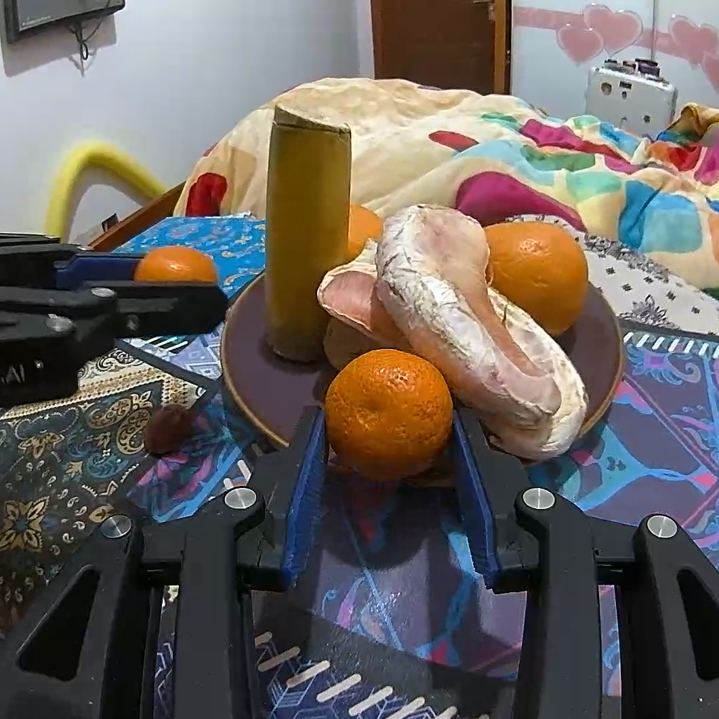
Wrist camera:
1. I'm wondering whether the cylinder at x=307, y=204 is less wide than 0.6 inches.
no
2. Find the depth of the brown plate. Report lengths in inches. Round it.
7
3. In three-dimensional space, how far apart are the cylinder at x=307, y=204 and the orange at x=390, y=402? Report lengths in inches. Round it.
4
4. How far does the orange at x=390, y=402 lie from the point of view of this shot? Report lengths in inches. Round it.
4
